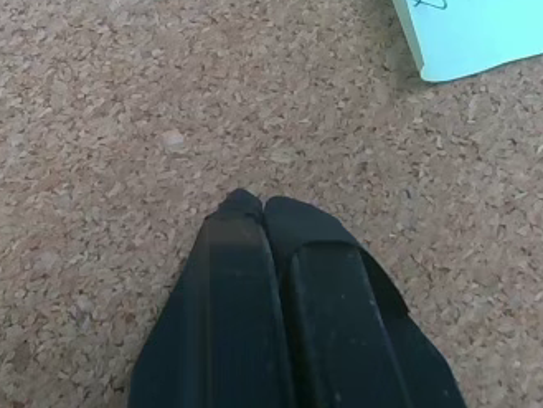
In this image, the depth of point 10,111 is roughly 11.2 centimeters.
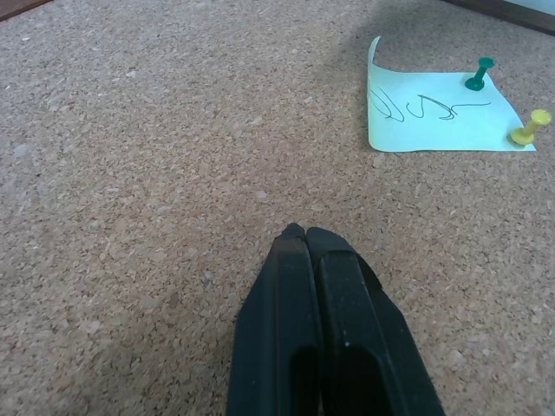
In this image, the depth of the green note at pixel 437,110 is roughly 14.6 centimeters.
